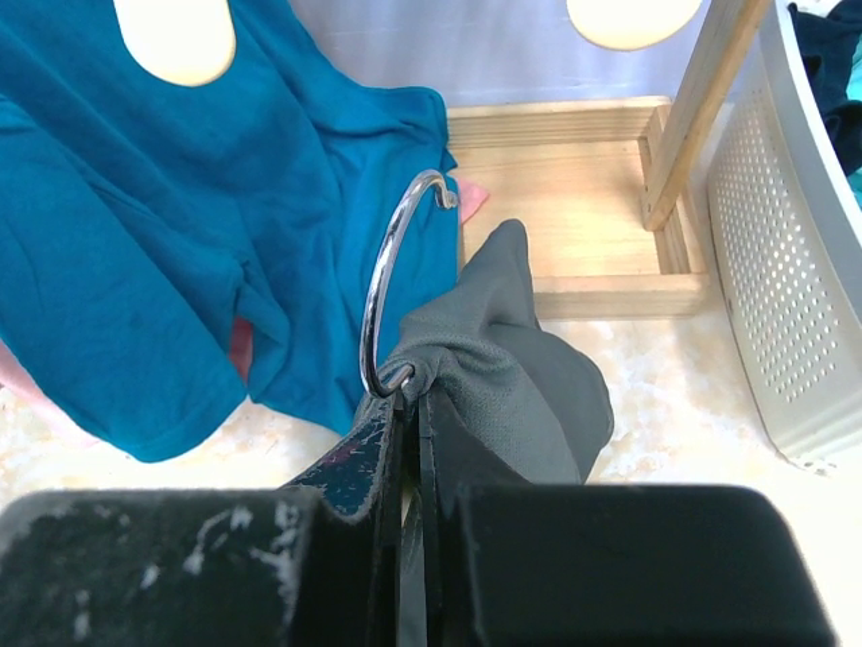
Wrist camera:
Work out how far left or right the silver hook at <393, 384> is from the claw. Answer in a sentence. I need to move sideways to line up with the silver hook at <393, 384>, and the move is 0.2 inches to the left.
Depth to the silver hook at <393, 384>, please. Answer in a sentence. Along the camera's viewing axis, the silver hook at <393, 384> is 5.4 inches out.
